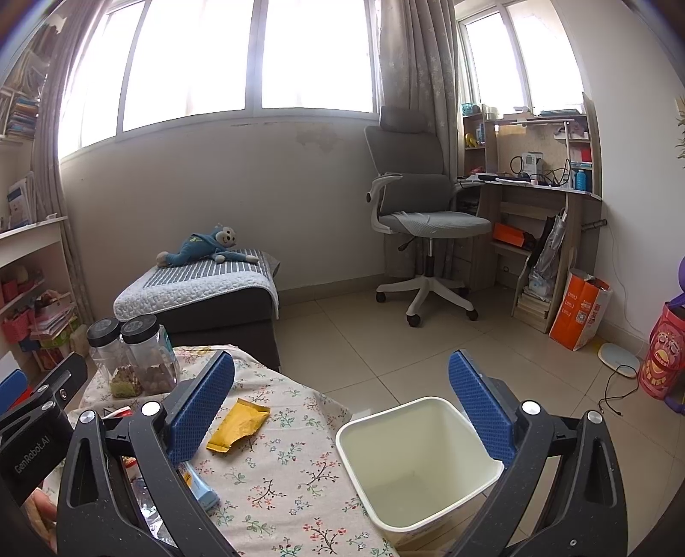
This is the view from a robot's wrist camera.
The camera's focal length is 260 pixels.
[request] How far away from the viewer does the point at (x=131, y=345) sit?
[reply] 38.5cm
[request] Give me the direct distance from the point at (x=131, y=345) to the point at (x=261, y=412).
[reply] 29.1cm
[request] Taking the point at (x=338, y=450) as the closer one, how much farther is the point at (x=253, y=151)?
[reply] 83.9cm
